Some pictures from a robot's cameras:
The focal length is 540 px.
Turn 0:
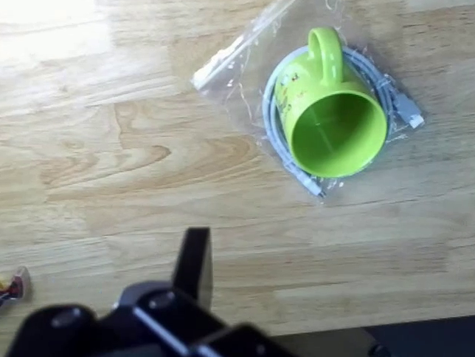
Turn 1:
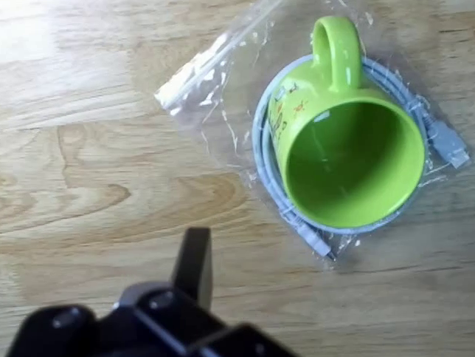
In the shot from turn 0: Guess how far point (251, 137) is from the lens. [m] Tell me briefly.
0.570 m.
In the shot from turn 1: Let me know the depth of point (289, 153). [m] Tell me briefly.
Somewhere near 0.309 m.
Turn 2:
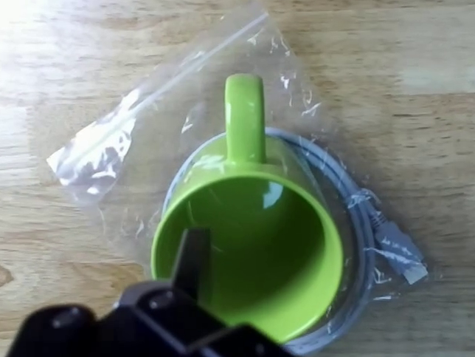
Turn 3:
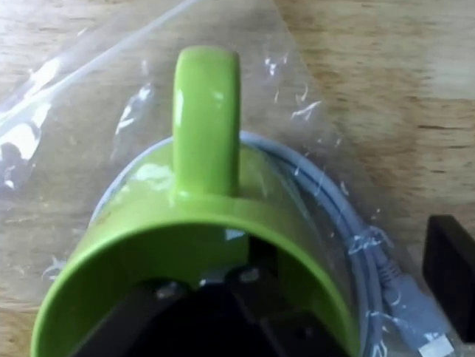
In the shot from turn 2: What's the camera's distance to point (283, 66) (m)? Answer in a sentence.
It's 0.323 m away.
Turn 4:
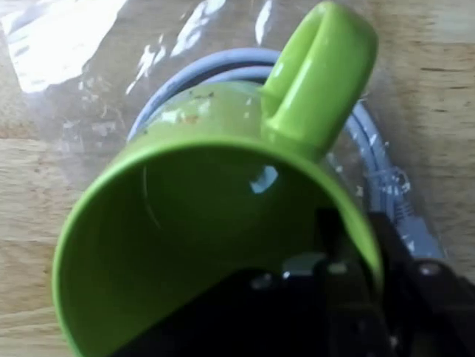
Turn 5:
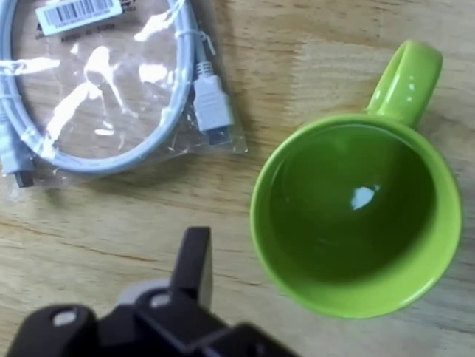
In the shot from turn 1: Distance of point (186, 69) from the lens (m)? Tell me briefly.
Estimated at 0.392 m.
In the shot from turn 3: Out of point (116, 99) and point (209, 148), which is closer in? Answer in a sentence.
The closer one is point (209, 148).
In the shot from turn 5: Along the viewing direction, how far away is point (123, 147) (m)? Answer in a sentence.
I'd estimate 0.330 m.
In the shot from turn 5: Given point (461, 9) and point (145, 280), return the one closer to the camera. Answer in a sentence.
That would be point (461, 9).
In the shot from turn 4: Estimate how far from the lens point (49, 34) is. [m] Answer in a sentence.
I'd say 0.260 m.
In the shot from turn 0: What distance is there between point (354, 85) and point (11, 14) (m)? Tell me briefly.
~0.331 m
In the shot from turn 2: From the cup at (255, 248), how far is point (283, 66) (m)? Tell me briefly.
Approximately 0.111 m.
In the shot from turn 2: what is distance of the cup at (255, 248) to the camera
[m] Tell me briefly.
0.329 m.
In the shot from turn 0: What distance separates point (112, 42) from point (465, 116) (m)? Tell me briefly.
Close to 0.365 m.
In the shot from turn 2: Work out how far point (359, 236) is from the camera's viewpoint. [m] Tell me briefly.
Looks like 0.319 m.
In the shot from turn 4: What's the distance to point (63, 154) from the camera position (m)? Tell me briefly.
Around 0.266 m.
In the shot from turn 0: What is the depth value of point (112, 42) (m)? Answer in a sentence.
It's 0.532 m away.
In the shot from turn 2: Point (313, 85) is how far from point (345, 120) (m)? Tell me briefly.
Roughly 0.028 m in a straight line.
